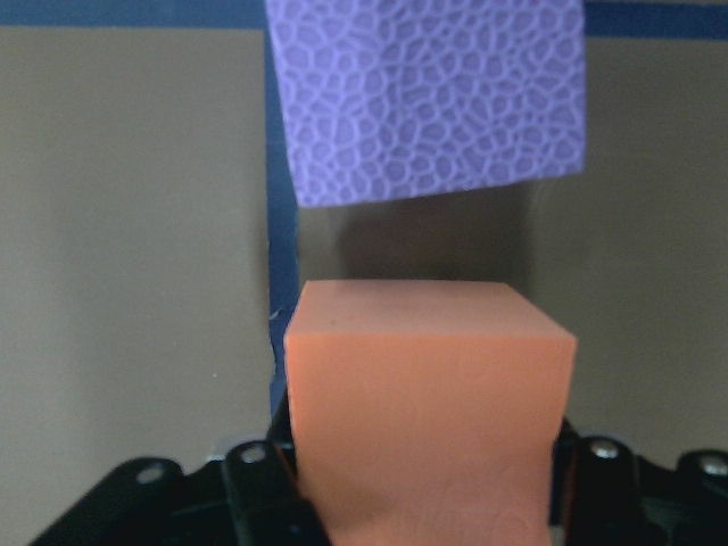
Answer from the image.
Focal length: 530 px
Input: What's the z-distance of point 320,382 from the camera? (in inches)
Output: 4.5 inches
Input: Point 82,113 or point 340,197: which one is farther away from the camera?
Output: Point 82,113
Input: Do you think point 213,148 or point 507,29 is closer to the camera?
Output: Point 507,29
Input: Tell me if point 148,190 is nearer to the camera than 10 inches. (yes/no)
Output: Yes
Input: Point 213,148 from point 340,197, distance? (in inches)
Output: 3.0 inches
